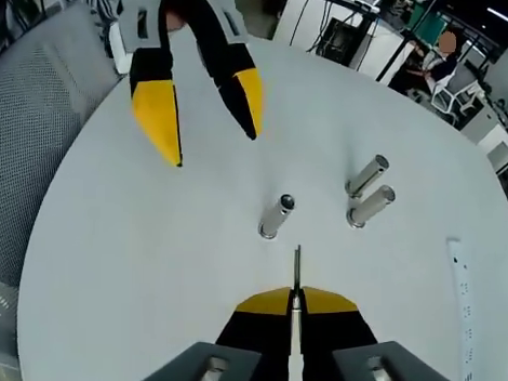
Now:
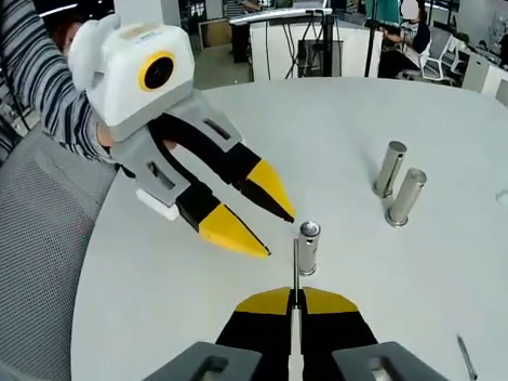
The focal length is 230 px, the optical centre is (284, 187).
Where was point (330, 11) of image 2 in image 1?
[377, 10]
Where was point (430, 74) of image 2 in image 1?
[439, 103]
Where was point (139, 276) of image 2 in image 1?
[113, 192]
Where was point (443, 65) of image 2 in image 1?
[455, 102]
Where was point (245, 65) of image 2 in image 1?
[272, 18]
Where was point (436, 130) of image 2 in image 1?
[420, 158]
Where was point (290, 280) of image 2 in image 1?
[249, 238]
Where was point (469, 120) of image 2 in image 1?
[454, 164]
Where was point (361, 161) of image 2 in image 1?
[344, 157]
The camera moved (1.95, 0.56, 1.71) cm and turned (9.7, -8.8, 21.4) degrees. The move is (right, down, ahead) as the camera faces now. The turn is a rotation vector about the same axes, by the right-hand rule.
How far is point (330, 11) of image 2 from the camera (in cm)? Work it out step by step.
In image 1: (377, 10)
Lens distortion: too large to triangulate
Depth ≈ 45.2 cm
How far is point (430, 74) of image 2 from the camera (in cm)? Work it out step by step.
In image 1: (439, 103)
Lens distortion: too large to triangulate
Depth ≈ 186.3 cm
